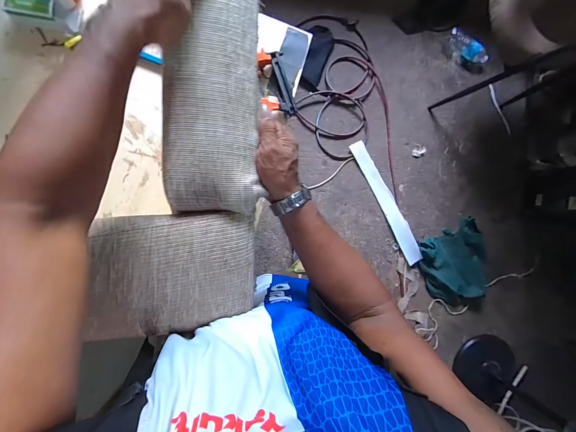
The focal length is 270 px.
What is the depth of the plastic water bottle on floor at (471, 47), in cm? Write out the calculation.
Edge pixels: (449, 37), (487, 61)
True size: about 23.9 cm
Size in pixels = sqrt((487 - 449)^2 + (61 - 37)^2) = 45 px
Distance from the camera = focal length * true size / size in pixels = 270 * 23.9 / 45 = 143.4 cm
